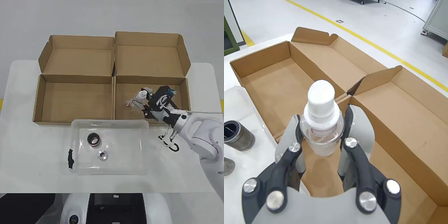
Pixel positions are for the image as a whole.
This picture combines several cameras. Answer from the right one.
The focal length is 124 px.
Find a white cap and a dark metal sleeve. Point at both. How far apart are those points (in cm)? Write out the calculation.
White cap: at (321, 105), depth ≈ 7.8 cm
Dark metal sleeve: at (236, 136), depth ≈ 24.7 cm
Gap across the image ≈ 19.3 cm
Depth gap = 24.7 - 7.8 = 16.9 cm
Straight-line distance = √(gap across the image² + depth gap²) = √(19.3² + 16.9²) = 25.7 cm
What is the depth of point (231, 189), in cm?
25.5
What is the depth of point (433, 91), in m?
0.363
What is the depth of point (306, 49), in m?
0.435
